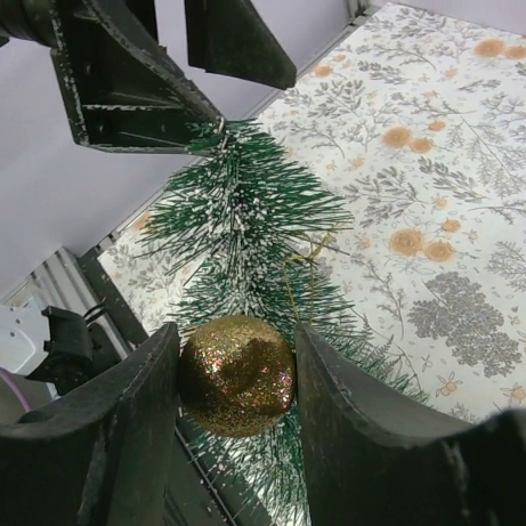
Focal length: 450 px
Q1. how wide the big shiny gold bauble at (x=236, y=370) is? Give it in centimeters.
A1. 2.5 centimeters

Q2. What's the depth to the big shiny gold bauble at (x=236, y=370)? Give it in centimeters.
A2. 12.7 centimeters

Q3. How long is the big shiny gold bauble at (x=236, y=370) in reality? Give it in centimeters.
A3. 3.5 centimeters

